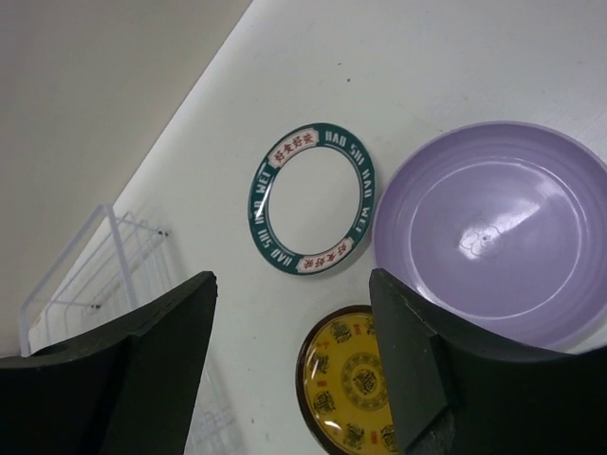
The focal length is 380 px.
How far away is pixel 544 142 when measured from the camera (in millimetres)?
304

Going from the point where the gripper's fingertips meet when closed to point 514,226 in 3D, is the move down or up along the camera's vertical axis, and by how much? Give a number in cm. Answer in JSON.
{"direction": "up", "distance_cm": 2.3}

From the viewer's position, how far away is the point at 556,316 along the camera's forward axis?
292 mm

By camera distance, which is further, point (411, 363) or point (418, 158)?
point (418, 158)

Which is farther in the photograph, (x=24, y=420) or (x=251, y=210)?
(x=251, y=210)

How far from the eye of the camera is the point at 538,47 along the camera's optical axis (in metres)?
0.33

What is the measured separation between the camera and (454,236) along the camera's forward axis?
35.1 cm

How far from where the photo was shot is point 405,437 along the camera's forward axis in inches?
3.90

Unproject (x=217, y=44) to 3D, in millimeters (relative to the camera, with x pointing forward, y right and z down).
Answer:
(592, -139, -296)

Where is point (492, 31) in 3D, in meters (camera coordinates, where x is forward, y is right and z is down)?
(0.360, 0.182, -0.193)

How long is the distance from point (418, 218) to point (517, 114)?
5.03 inches

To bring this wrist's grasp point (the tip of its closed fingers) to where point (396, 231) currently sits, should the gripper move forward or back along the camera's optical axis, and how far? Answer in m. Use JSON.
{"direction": "forward", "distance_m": 0.226}

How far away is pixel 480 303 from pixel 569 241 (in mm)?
86

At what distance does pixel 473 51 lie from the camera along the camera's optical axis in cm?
36.7

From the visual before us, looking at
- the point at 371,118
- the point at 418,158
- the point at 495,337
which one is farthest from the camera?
the point at 371,118

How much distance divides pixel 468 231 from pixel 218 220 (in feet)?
1.11

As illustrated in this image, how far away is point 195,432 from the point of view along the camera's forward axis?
50.5 centimetres

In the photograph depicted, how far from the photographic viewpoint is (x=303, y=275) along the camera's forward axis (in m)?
0.42

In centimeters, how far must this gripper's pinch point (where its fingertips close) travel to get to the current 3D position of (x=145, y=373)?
7.3

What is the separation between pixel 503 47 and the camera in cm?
35.2

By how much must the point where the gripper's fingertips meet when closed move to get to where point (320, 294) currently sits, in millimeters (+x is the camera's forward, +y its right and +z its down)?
(277, 22, 53)

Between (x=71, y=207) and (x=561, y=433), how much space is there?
0.79 metres

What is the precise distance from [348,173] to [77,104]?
427 millimetres

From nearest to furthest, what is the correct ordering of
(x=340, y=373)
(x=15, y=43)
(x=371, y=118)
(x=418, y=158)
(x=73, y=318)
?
(x=418, y=158), (x=340, y=373), (x=371, y=118), (x=15, y=43), (x=73, y=318)

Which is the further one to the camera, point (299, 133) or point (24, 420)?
point (299, 133)

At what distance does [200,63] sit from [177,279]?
34.7cm

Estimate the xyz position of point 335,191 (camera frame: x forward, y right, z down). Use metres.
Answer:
(0.434, 0.035, -0.044)
